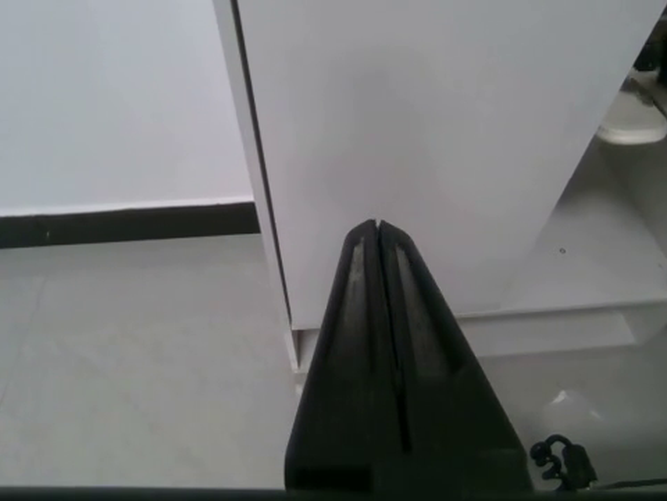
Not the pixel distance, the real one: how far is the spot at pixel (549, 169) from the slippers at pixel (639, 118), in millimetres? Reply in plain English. The estimated distance from the slippers at pixel (639, 118) to the spot at pixel (549, 169) is 99 millimetres.
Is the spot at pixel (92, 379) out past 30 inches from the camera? No
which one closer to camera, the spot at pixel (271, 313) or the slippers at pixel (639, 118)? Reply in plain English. Of the spot at pixel (271, 313) and the slippers at pixel (639, 118), the one in front from the camera's view is the slippers at pixel (639, 118).
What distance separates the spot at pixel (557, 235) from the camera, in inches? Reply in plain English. The camera is separated from the spot at pixel (557, 235) by 19.2 inches.
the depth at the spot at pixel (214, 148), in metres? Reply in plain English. Relative to the camera, the spot at pixel (214, 148) sits at a depth of 0.544 metres.
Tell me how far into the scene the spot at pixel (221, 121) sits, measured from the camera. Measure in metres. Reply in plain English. The spot at pixel (221, 121) sits 0.516 metres from the camera.
